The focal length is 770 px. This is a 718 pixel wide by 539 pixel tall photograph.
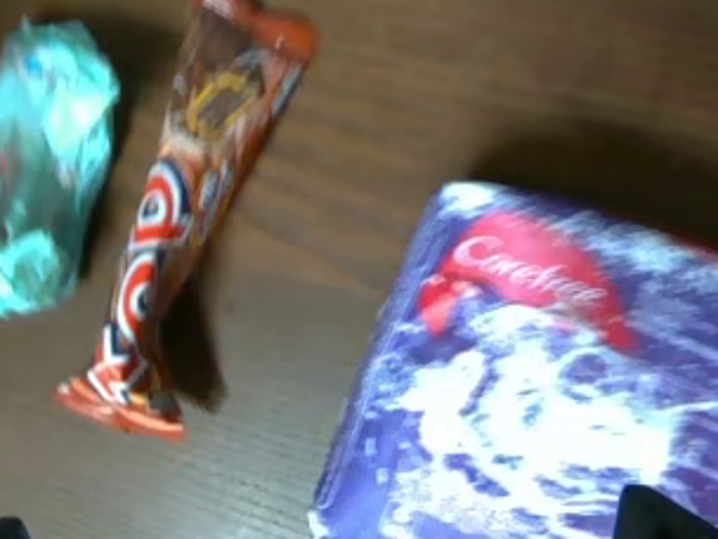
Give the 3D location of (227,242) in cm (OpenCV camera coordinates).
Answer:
(-5.2, -1.0, 29.8)

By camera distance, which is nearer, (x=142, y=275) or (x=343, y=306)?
(x=142, y=275)

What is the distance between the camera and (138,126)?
30.7cm

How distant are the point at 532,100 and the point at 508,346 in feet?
0.341

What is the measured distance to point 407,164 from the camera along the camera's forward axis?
0.940 feet

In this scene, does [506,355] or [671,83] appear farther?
[671,83]

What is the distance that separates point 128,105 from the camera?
1.013 ft

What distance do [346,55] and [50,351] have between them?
169 millimetres

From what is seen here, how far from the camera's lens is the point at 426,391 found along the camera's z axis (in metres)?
0.222

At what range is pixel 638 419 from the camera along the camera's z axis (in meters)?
0.208

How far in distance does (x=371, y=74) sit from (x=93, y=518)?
0.209 metres

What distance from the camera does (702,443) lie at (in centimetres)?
20.7

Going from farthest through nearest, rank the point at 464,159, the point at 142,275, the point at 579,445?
the point at 464,159, the point at 142,275, the point at 579,445

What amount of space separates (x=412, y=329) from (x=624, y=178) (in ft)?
0.328

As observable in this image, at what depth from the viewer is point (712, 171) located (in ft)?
0.878

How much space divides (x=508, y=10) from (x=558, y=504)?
17.3cm

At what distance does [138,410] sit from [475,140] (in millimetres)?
154

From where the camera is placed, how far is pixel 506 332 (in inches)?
8.62

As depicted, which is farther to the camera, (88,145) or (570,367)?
(88,145)

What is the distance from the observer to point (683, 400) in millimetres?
208

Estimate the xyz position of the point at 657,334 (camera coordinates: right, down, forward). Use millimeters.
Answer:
(80, 18, 212)

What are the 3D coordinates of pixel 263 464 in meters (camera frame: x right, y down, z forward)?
(-0.037, 0.075, 0.291)

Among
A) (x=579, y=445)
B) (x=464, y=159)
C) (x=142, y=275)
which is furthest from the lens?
(x=464, y=159)
